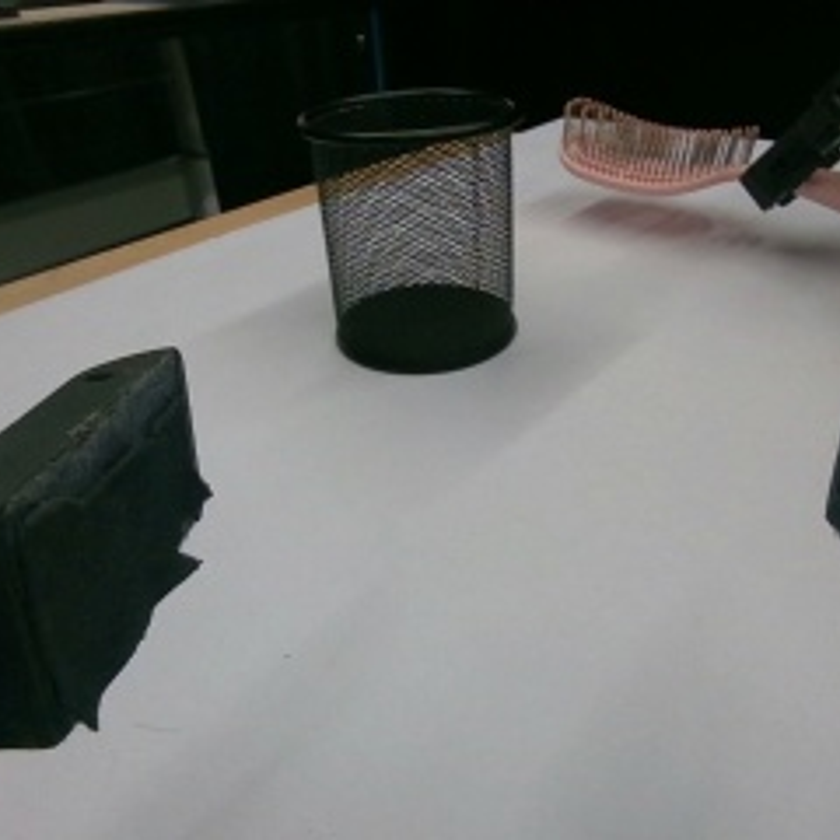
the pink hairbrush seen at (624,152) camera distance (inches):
18.0
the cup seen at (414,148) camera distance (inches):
10.7
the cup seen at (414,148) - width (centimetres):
7.6
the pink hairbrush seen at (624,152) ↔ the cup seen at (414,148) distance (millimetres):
226
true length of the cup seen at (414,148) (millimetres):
127
